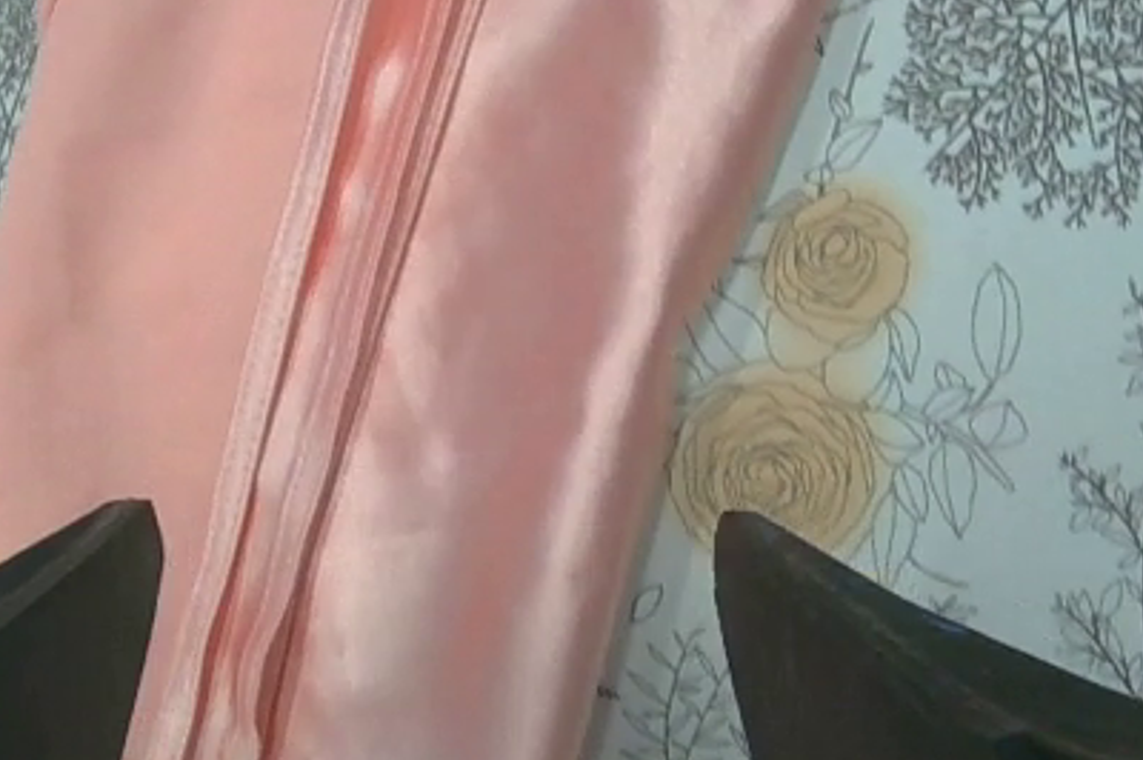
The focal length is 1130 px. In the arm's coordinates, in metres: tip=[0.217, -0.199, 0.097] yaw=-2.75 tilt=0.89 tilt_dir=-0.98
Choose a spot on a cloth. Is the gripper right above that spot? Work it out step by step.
Cloth: at (398, 67)
Where the gripper would land: (527, 486)
Gap right in the picture ~ -0.026 m
Gap up in the picture ~ 0.083 m
Picture right, in the arm's axes = (cos(yaw), sin(yaw)) = (cos(-2.75), sin(-2.75)) = (-0.924, -0.382)
Picture up, in the arm's axes = (-sin(yaw), cos(yaw)) = (0.382, -0.924)
Move = gap right * picture right + gap up * picture up = -0.026 * (-0.924, -0.382) + 0.083 * (0.382, -0.924) = (0.056, -0.067) m
Goal = tip + move = (0.217, -0.199) + (0.056, -0.067) = (0.273, -0.266) m
Length of the move = sqrt(0.056**2 + (-0.067)**2) = 0.087 m
Lined up (within 0.02 m)? 0.087 >= 0.02, so no
